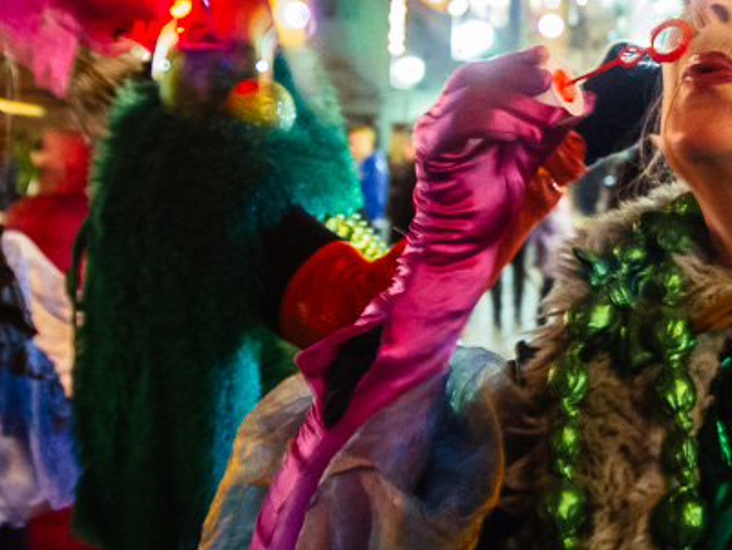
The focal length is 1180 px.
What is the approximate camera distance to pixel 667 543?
1.31m

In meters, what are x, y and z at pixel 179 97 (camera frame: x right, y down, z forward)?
(-0.38, -0.37, 2.48)

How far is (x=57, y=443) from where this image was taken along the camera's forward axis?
309cm

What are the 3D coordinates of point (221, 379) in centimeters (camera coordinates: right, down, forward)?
(-28, 20, 241)

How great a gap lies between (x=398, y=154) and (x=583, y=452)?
912 centimetres

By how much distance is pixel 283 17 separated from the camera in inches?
99.7

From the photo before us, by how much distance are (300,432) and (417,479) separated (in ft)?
0.64

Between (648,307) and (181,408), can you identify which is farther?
(181,408)

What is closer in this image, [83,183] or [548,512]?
[548,512]

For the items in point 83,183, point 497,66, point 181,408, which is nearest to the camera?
point 497,66

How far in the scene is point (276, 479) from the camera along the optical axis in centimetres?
155

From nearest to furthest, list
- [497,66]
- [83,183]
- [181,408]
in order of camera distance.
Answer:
[497,66] → [181,408] → [83,183]

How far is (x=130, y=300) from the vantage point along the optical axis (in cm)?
252

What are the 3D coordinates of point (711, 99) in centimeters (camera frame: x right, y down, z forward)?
(39, -19, 128)

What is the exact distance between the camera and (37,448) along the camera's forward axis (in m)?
3.07

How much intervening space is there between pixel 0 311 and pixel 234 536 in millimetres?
1274

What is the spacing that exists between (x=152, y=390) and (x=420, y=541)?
1.19m

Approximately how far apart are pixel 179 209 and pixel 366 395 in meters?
1.04

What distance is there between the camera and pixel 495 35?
1718 millimetres

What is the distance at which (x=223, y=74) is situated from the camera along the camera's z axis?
2464 mm

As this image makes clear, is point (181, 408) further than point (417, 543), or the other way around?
point (181, 408)

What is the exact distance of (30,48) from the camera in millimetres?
2864

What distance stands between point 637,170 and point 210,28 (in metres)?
0.96
